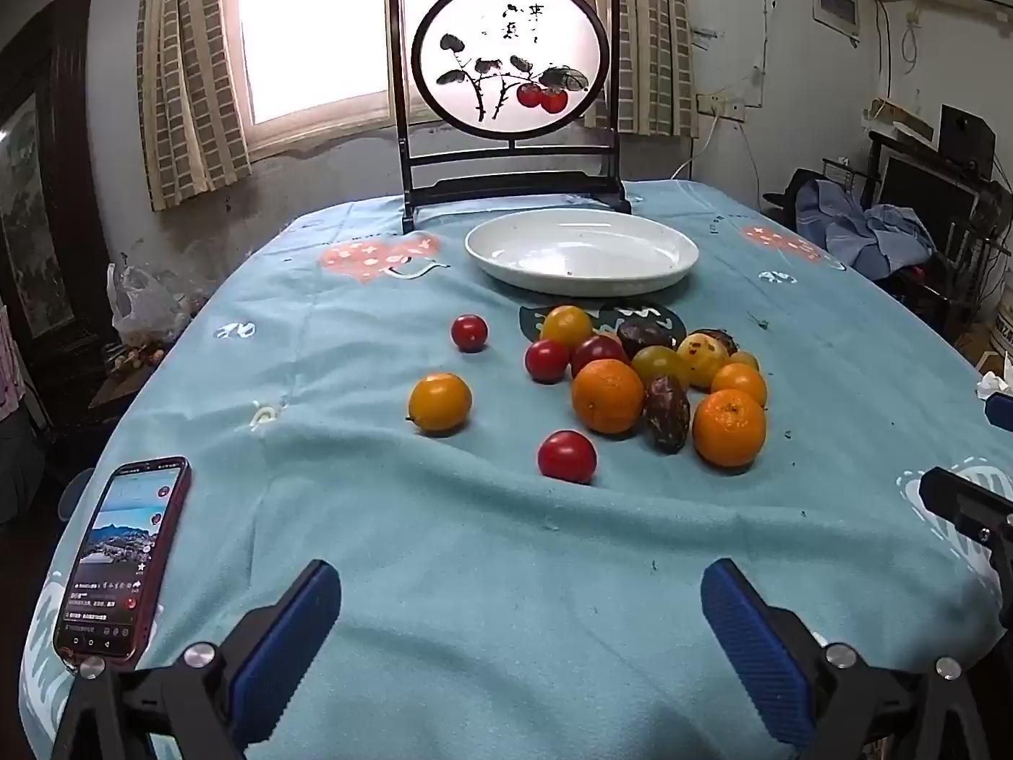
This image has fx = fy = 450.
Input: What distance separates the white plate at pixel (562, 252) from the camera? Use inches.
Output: 19.3 in
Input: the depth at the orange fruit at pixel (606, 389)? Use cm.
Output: 24.9 cm
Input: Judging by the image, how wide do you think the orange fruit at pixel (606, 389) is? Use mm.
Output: 43 mm
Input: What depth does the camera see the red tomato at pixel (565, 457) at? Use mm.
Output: 229 mm
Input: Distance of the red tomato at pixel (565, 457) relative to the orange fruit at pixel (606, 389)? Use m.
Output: 0.050 m
